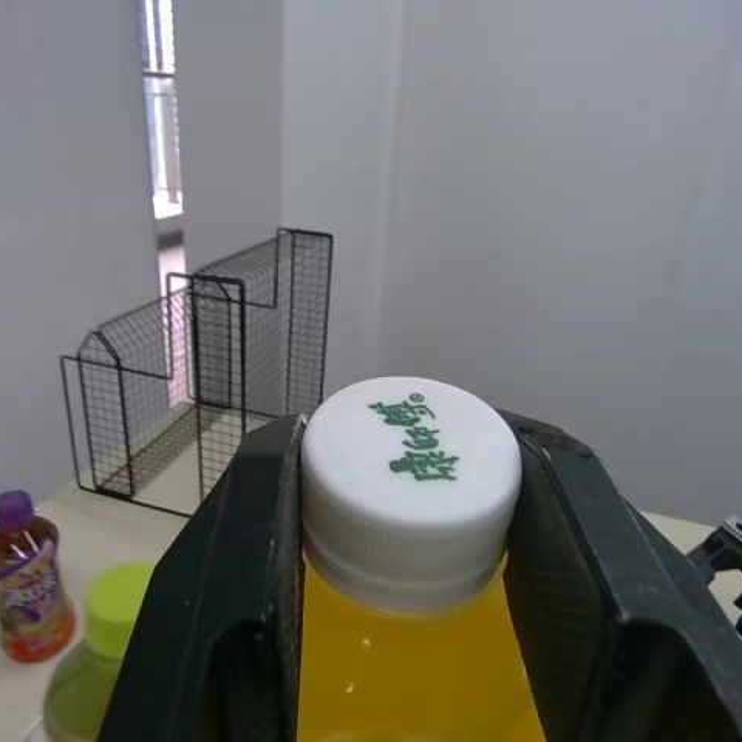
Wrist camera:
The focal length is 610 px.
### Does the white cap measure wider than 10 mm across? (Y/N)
Y

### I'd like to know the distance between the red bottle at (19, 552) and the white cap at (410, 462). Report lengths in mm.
504 mm

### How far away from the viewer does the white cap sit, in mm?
82 mm

